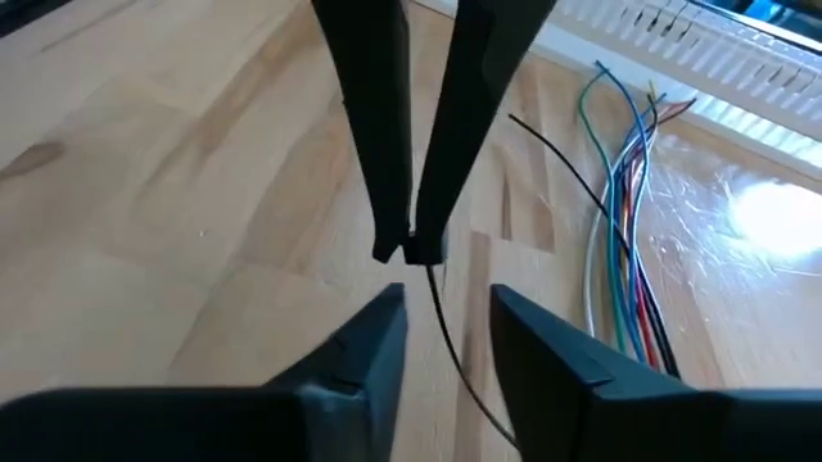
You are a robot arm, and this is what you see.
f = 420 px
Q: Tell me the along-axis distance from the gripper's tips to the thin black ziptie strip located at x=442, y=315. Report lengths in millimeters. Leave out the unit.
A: 42
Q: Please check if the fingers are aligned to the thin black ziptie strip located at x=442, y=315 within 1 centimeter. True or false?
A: False.
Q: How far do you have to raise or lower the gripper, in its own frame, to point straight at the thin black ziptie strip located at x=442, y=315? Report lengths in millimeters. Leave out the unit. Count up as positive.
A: -29
